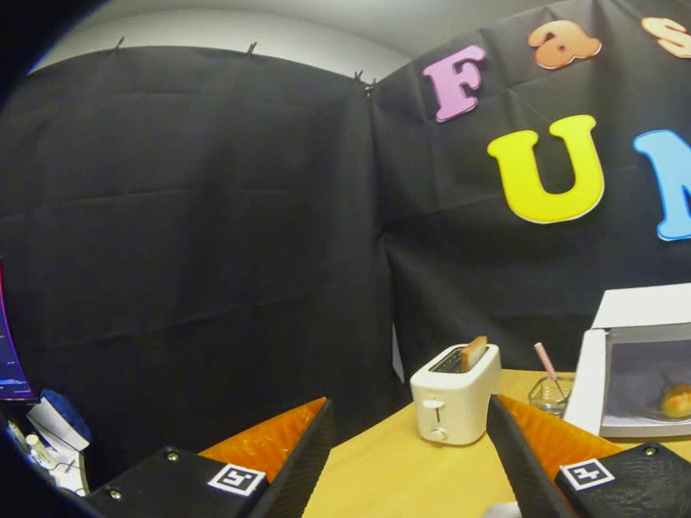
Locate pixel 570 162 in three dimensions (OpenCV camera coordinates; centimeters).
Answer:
(54.5, -29.7, 59.7)

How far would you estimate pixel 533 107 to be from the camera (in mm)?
657

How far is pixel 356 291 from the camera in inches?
38.72

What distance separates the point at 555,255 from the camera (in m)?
0.65

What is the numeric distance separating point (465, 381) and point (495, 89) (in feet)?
3.06

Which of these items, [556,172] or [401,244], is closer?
[556,172]

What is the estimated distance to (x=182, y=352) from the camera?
26.24 inches

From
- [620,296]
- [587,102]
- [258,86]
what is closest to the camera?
[620,296]

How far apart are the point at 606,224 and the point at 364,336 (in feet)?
2.62

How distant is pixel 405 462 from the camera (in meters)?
0.43

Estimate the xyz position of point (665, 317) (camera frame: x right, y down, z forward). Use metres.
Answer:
(0.409, 0.080, 0.233)

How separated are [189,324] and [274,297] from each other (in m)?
0.25

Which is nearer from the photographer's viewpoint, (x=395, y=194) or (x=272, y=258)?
(x=272, y=258)

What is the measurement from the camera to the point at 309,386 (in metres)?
0.83

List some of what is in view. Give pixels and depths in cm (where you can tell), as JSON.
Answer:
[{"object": "food", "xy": [681, 398]}, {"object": "small clear glass jar", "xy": [551, 393]}, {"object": "wooden counter", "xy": [383, 494], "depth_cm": 34.8}, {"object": "white toaster", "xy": [455, 393], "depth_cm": 42.0}]

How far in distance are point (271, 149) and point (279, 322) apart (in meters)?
0.58

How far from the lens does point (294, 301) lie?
86.2cm

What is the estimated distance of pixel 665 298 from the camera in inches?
11.69
